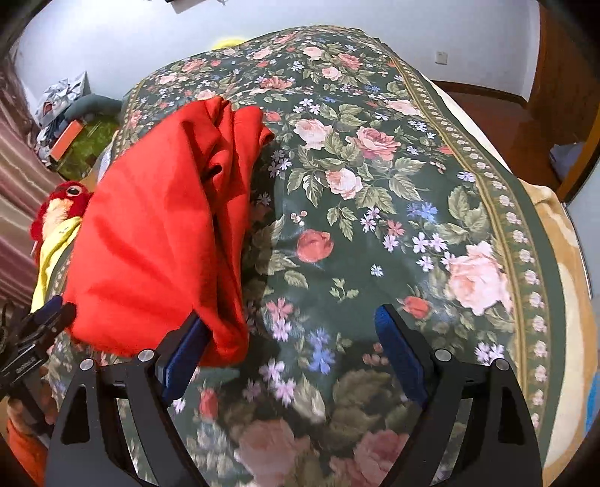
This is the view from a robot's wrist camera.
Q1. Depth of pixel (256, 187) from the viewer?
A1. Approximately 19.9 centimeters.

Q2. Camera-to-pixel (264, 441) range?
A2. Approximately 9.5 centimeters.

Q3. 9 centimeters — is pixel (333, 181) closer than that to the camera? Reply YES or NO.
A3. NO.

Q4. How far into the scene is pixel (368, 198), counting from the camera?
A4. Approximately 18.6 centimeters.

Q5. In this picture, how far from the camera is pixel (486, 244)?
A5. Approximately 13.6 centimeters.

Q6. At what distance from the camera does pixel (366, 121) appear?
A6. Approximately 22.3 centimeters.

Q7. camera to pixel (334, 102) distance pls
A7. Approximately 23.2 centimeters.

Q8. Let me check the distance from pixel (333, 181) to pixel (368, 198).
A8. Approximately 3.3 centimeters.

